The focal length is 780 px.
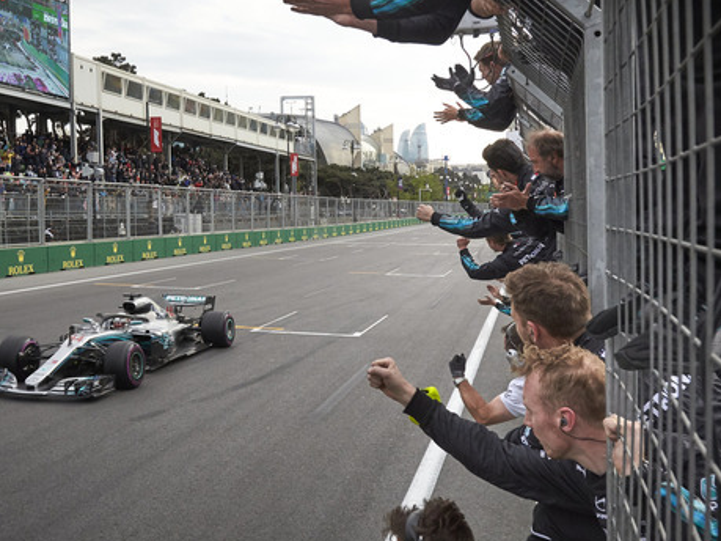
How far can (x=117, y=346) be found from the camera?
734 centimetres

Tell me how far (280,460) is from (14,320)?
25.6 ft

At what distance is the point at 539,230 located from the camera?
6289mm

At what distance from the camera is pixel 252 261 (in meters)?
24.7

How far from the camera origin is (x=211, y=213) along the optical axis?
101 ft

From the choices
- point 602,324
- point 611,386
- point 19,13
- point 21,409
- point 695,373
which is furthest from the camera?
point 19,13

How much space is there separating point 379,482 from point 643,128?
366 centimetres

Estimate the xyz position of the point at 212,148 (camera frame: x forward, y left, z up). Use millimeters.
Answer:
(64925, 12474, 10248)

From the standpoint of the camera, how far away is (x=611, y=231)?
2592 millimetres

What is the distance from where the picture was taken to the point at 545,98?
19.4ft

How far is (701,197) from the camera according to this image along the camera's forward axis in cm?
179

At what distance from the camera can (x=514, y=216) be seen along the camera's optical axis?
610 cm

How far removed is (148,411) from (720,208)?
5.84 meters

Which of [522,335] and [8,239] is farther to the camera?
[8,239]

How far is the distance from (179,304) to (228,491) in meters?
5.25

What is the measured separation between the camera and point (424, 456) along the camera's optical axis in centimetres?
568

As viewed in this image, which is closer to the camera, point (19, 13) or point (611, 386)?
point (611, 386)

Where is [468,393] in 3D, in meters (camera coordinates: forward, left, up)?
(3.99, -0.53, -0.62)

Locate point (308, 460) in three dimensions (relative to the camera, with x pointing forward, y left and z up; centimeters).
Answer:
(550, 37, -134)

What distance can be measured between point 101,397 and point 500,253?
12.9 feet

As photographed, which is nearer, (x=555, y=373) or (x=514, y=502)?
(x=555, y=373)

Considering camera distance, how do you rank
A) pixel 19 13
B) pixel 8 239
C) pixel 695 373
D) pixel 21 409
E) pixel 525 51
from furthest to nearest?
pixel 19 13 > pixel 8 239 > pixel 21 409 > pixel 525 51 > pixel 695 373

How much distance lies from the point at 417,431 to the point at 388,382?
12.3 feet
